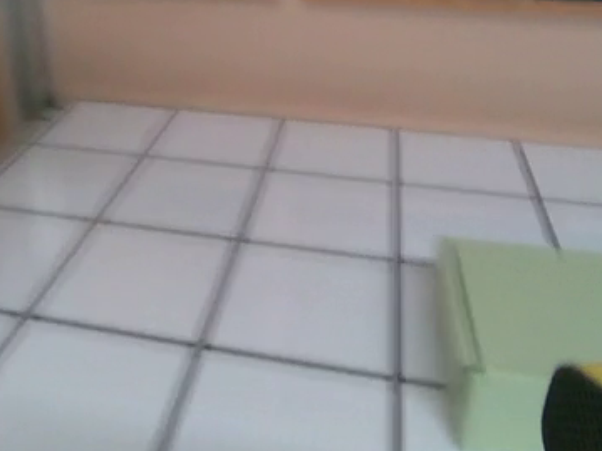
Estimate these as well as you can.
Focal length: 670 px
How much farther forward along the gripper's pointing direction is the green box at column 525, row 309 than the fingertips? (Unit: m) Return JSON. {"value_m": 0.175}
